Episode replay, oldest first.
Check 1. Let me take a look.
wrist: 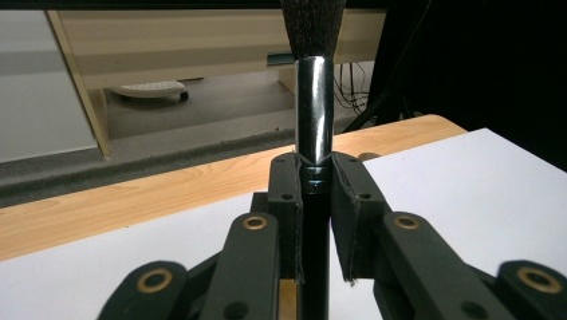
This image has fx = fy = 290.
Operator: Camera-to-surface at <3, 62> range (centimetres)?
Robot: 94.9
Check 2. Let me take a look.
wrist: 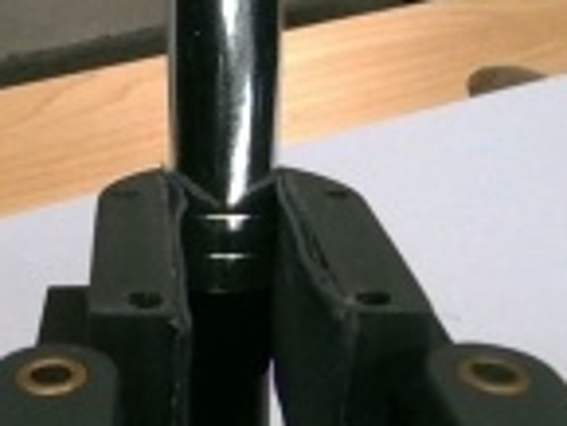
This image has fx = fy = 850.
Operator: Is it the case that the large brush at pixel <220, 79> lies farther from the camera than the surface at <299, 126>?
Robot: No.
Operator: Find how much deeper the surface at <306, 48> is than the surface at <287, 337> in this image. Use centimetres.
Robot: 32.2
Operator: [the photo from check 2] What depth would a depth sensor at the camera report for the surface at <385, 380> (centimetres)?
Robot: 7.8
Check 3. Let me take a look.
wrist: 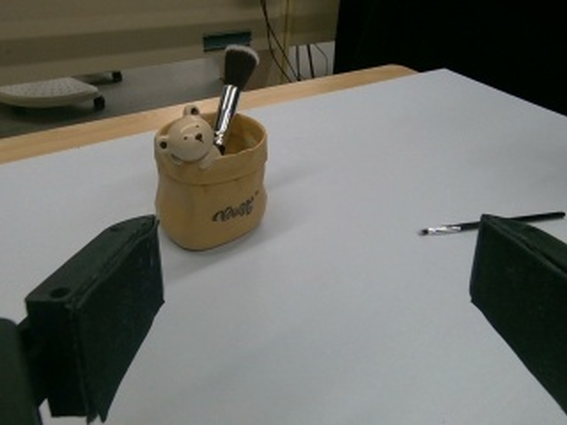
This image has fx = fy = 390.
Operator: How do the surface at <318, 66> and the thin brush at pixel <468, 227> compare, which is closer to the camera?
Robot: thin brush at pixel <468, 227>
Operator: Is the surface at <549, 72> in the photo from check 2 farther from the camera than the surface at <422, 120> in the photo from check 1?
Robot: No.
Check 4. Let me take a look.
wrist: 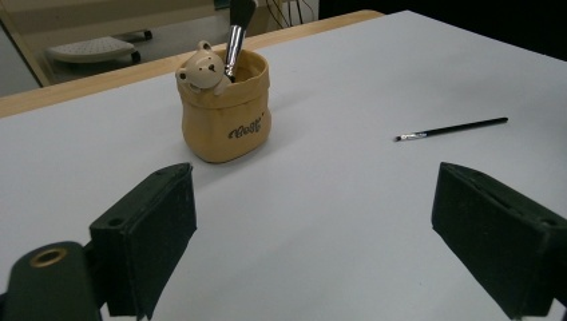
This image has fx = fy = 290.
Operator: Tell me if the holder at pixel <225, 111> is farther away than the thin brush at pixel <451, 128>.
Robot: No.
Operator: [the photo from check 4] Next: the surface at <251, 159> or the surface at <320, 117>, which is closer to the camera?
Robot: surface at <251, 159>
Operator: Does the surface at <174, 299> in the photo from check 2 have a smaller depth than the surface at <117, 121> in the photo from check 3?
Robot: Yes.
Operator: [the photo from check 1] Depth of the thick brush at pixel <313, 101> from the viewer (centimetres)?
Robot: 8.7
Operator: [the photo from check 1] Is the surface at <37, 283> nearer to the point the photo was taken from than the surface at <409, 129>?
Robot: Yes.
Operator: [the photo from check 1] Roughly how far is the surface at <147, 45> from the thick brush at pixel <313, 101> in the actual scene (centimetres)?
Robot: 128.1
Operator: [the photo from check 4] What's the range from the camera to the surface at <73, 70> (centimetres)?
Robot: 164.2
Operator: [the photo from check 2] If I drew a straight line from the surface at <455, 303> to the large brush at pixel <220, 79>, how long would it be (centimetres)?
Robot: 20.6
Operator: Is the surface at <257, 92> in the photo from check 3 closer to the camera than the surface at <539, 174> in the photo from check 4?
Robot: No.
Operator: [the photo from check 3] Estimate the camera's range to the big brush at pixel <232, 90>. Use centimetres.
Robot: 28.7
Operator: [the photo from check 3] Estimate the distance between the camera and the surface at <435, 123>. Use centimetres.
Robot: 49.5
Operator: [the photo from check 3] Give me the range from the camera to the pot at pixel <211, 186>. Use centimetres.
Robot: 25.4
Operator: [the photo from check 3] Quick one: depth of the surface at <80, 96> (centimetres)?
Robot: 168.3
